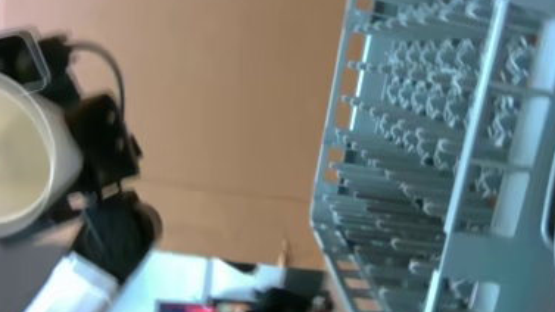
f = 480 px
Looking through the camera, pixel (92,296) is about 432 mm away.
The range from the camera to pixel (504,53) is 301 mm.
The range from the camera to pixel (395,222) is 555 mm.
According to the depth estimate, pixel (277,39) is 912 mm from the camera.
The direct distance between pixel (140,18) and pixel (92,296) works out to 601 mm.
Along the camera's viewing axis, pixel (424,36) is 595 mm out.
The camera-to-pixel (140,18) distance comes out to 899 mm.
